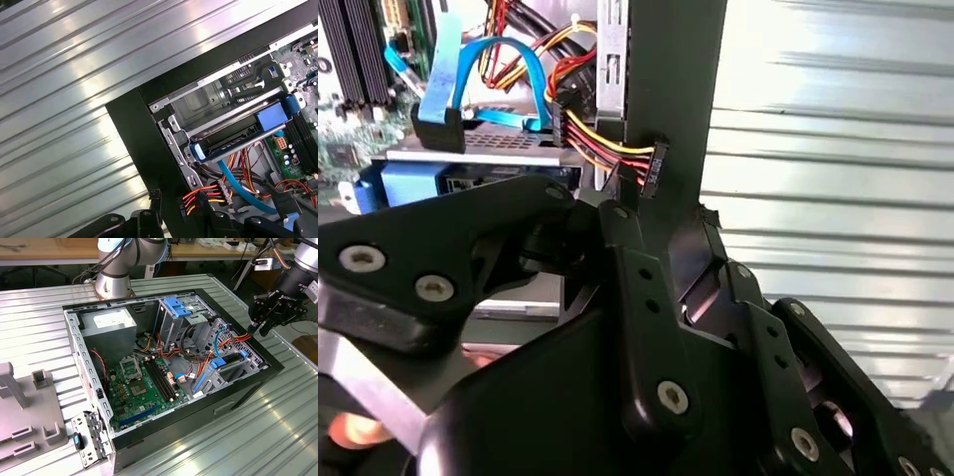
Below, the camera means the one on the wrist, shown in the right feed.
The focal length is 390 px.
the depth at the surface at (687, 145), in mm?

176 mm

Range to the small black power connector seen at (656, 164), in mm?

162 mm

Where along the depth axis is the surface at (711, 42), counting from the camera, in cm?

15.4 cm

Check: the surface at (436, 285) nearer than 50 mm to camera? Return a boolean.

false

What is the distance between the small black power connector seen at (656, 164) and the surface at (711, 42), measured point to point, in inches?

2.1 in

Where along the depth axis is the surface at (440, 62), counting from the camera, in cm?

12.5 cm

